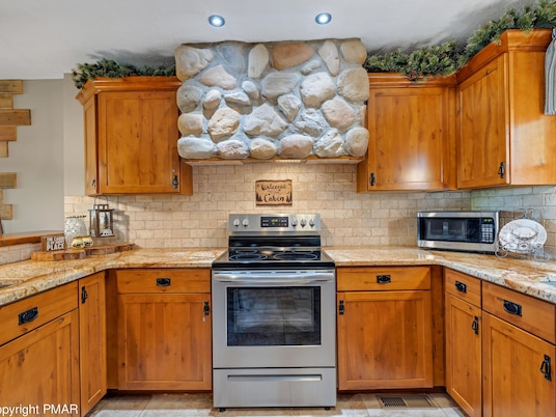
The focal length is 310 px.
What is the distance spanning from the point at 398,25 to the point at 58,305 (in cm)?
272

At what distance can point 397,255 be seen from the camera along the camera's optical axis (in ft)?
7.11

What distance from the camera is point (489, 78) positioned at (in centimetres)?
198

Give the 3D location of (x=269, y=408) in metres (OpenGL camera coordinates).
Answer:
(-0.06, -1.30, -1.99)

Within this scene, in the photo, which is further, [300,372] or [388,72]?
[388,72]

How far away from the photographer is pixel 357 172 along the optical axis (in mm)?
2664

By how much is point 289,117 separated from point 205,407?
209 centimetres

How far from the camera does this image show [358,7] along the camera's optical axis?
1917 millimetres

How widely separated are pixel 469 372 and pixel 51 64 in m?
3.77

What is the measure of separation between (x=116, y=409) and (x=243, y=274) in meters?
1.22

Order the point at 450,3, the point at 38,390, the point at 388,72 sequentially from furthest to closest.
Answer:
the point at 388,72
the point at 450,3
the point at 38,390

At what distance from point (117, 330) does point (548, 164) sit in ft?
9.51

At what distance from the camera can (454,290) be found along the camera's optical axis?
6.26ft

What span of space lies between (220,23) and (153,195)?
1.50 metres

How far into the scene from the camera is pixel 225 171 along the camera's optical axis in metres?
2.73

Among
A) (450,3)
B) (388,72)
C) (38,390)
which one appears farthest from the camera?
(388,72)

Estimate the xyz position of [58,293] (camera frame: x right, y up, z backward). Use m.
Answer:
(-1.16, -0.45, -1.61)

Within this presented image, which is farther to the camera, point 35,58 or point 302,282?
point 35,58

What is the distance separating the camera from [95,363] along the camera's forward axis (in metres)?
1.93

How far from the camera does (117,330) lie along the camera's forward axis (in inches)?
80.5

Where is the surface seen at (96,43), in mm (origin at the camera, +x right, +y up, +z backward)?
(-1329, 1214, -2235)

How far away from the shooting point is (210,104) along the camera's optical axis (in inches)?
88.8

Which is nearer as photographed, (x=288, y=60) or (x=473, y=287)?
(x=473, y=287)
